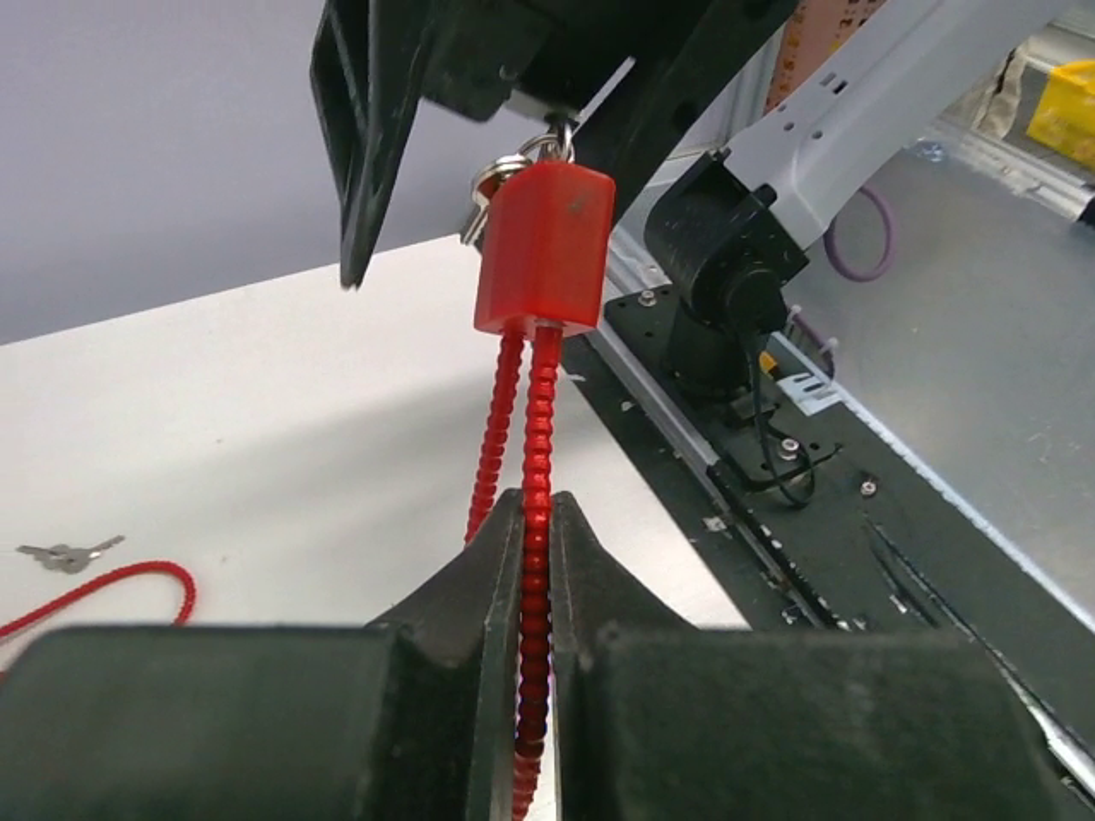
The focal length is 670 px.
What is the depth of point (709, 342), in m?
0.430
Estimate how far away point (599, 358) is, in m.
0.525
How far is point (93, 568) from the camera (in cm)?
37.2
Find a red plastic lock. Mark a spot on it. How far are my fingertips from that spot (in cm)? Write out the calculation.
Where the fingertips would meet: pixel (534, 503), depth ≈ 14.9 cm
Red plastic lock: pixel (550, 226), depth ≈ 12.4 cm
Forward = object depth − fingertip depth = 12.4 − 14.9 = -2.5 cm
Right of the fingertips ≈ 0.3 cm
Down from the fingertips ≈ -5.5 cm
Distance = √(forward² + right² + down²) = √((-2.5)² + 0.3² + (-5.5)²) = 6.0 cm
